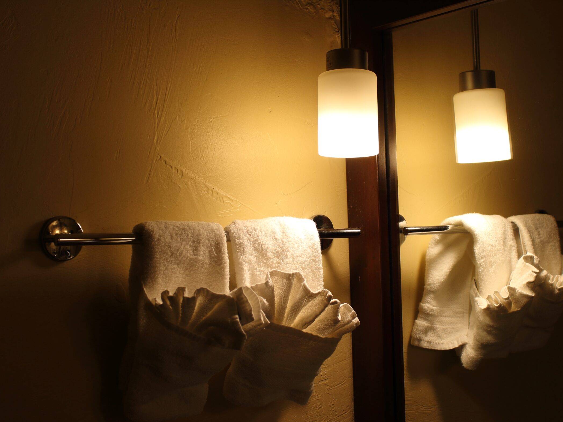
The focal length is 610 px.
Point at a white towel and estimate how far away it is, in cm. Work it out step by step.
Pixel: (177, 319)
Edge pixels: (165, 418), (189, 223)
Apparent size = sqrt((189 - 165)^2 + (418 - 223)^2) = 196 px
Actual size: about 34.0 cm
Depth = focal length * actual size / apparent size = 610 * 34.0 / 196 = 105.8 cm
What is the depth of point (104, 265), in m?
1.160
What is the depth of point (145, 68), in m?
1.218
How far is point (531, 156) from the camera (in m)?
1.330
